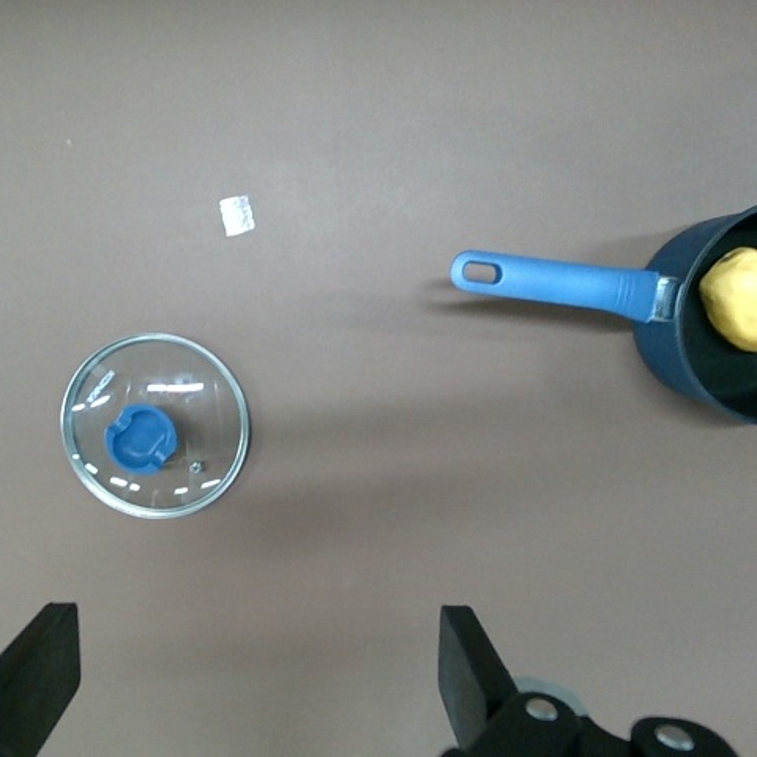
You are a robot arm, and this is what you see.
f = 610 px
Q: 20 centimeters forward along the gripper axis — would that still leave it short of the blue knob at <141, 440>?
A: yes
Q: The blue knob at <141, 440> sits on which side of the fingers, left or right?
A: Pretty sure it's left.
